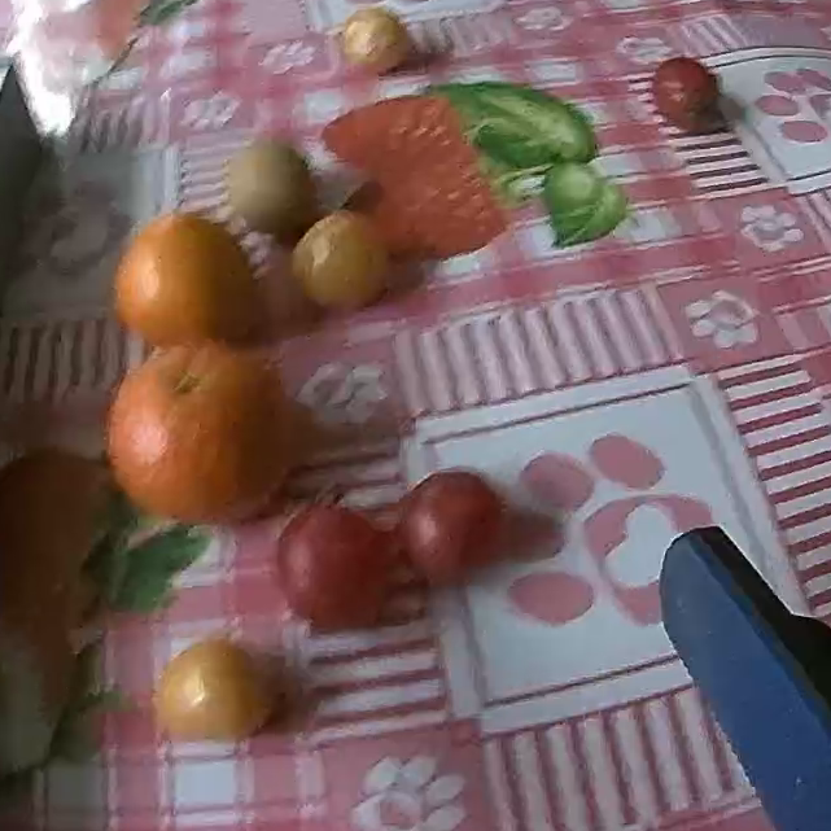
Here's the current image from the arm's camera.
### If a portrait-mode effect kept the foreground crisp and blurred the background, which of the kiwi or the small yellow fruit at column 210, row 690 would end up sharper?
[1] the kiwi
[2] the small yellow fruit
[2]

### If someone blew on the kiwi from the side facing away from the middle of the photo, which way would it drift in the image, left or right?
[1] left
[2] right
[2]

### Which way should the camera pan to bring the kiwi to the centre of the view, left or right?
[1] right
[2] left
[2]

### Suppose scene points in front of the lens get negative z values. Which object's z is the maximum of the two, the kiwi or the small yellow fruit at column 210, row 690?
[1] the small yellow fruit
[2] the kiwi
[1]

